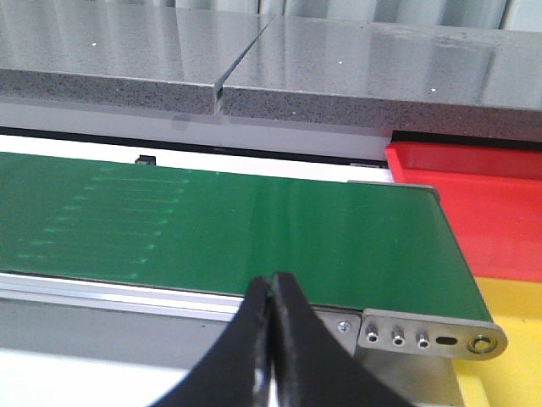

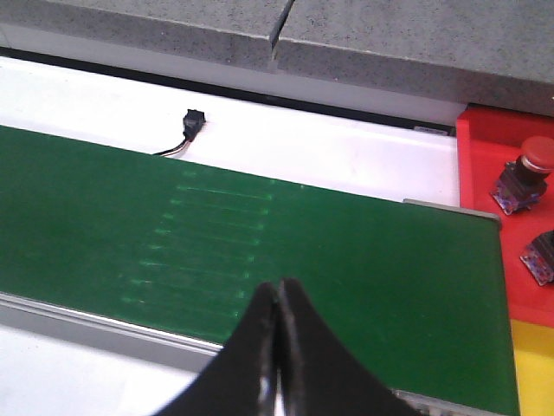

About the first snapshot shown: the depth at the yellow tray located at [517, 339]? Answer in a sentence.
The image puts the yellow tray located at [517, 339] at a depth of 313 mm.
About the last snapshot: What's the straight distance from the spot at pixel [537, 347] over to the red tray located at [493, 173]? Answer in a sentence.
The distance separating the spot at pixel [537, 347] and the red tray located at [493, 173] is roughly 194 mm.
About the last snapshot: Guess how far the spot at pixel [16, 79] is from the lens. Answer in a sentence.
The image puts the spot at pixel [16, 79] at a depth of 550 mm.
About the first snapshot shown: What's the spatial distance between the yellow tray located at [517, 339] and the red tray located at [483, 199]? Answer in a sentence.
The red tray located at [483, 199] lies at a distance from the yellow tray located at [517, 339] of about 210 mm.
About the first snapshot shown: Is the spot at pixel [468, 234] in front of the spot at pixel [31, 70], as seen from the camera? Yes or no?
yes
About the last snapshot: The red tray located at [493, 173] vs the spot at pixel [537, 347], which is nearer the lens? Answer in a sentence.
Weighing the red tray located at [493, 173] against the spot at pixel [537, 347] for camera distance, the nearer is the spot at pixel [537, 347].
